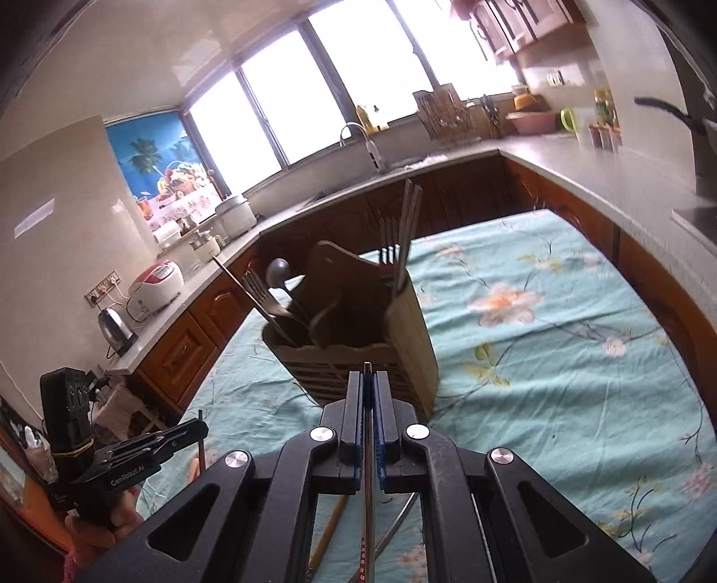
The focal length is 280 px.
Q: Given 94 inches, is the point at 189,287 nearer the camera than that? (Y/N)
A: Y
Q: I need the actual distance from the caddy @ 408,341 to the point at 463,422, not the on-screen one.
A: 4.2 inches
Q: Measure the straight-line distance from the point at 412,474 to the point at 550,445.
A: 8.0 inches
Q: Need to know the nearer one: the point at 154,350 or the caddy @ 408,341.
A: the caddy @ 408,341
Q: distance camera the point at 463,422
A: 9.6 inches
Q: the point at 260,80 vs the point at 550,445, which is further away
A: the point at 260,80
